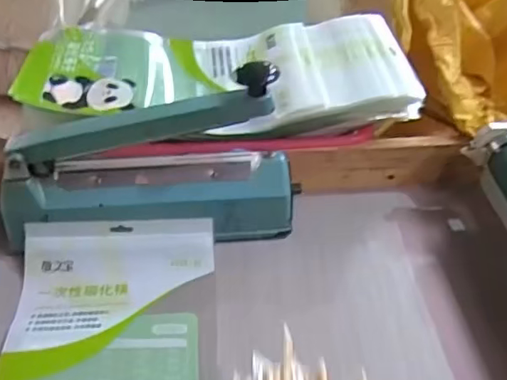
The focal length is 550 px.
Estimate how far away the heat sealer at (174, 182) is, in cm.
55.8
